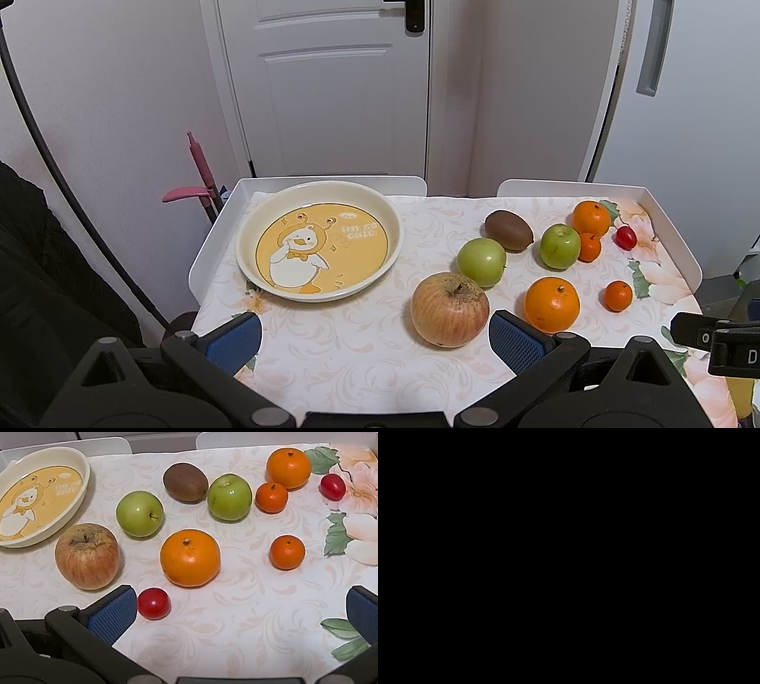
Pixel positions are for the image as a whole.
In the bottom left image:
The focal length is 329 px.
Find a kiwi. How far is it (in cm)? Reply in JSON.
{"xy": [185, 482], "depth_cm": 40.4}
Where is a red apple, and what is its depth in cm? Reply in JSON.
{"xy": [87, 555], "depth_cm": 29.7}
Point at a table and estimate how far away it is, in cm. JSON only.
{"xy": [235, 636], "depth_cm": 29.7}
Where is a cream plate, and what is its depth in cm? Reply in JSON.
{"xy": [77, 461], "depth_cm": 46.1}
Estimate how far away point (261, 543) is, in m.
0.37
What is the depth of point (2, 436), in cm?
98.6
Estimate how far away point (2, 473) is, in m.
0.44
